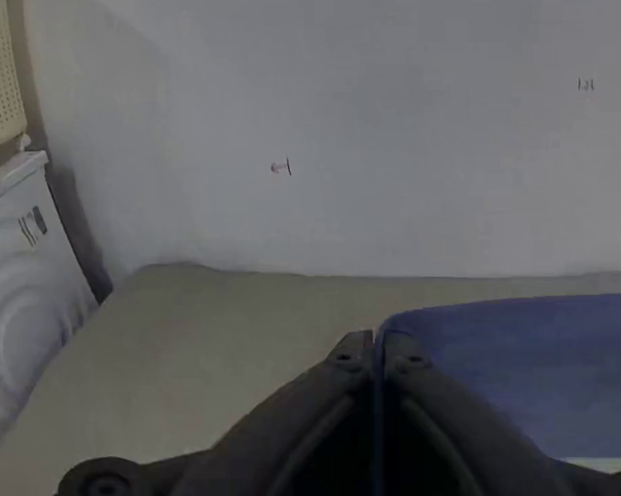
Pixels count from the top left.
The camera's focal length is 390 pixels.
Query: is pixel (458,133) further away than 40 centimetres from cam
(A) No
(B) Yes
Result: (B)
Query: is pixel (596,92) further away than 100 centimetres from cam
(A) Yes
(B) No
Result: (B)
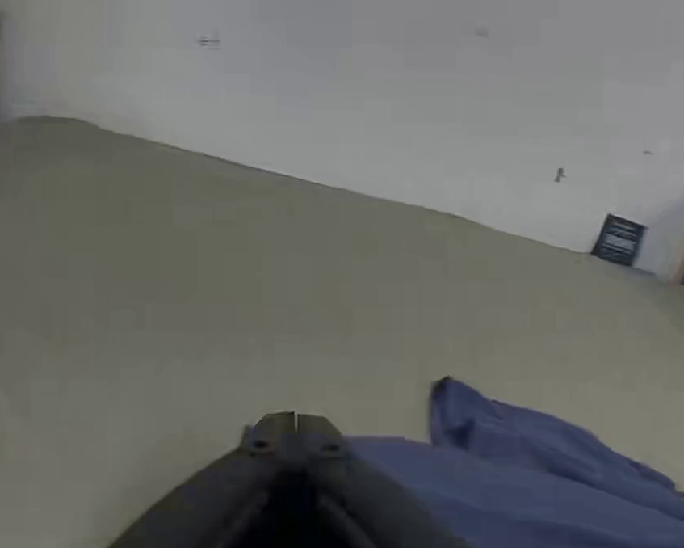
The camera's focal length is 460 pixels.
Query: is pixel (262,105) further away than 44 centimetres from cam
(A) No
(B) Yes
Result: (B)
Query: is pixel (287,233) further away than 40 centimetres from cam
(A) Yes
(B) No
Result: (A)
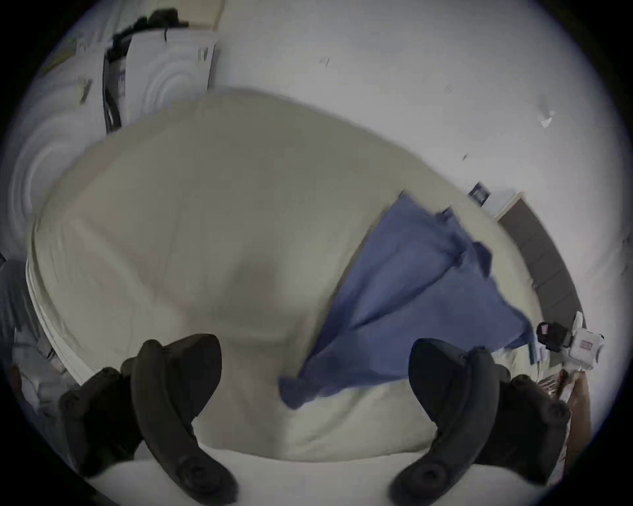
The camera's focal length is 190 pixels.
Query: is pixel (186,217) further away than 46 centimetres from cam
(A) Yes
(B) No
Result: (B)
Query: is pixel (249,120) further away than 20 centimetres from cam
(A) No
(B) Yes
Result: (B)
